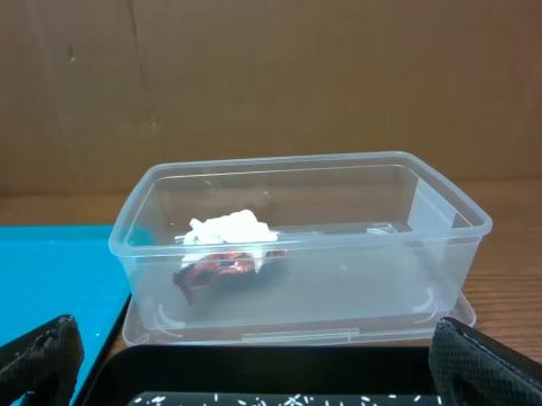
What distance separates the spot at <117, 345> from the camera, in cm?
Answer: Somewhere near 31.9 cm.
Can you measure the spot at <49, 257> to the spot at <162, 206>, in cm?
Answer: I get 15.9 cm.
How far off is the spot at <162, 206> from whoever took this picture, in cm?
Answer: It's roughly 43.0 cm from the lens.
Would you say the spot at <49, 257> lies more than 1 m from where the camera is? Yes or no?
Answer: No
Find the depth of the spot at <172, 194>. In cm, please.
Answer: Around 43.6 cm.
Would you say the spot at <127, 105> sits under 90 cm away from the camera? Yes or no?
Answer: Yes
